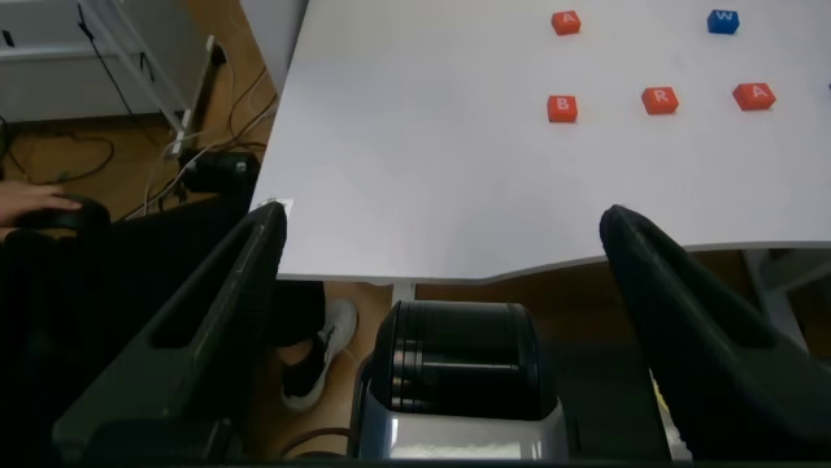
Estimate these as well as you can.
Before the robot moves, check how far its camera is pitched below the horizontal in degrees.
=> 60
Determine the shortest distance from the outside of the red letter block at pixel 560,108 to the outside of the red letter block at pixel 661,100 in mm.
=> 85
